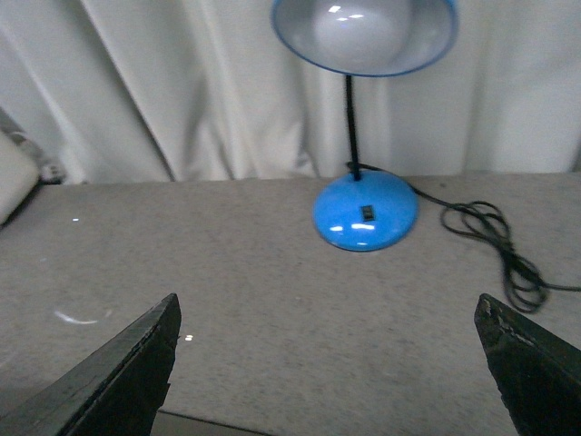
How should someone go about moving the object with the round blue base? Hold it by the base or stem and keep the cord from snagging.
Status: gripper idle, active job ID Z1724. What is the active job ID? The active job ID is Z1724.
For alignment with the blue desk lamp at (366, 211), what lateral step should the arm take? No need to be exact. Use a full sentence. Seen from the wrist camera, the blue desk lamp at (366, 211) is offset from the fingertips by 8 centimetres right.
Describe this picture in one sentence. A blue desk lamp with a dark cord stands on a grey-brown tabletop in front of a pale curtain, with two dark gripper fingers in the foreground.
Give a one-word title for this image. Lamp
